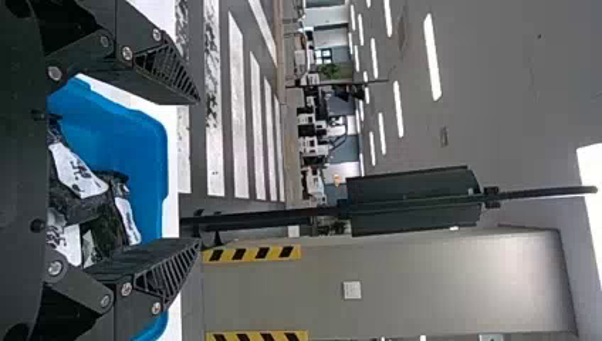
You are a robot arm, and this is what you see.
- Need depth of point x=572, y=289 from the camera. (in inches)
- About 84.5 inches from the camera.
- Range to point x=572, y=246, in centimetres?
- I'd say 211.9 centimetres.
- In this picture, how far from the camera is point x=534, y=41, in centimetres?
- Approximately 240.6 centimetres.
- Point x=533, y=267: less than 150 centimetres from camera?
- Nope
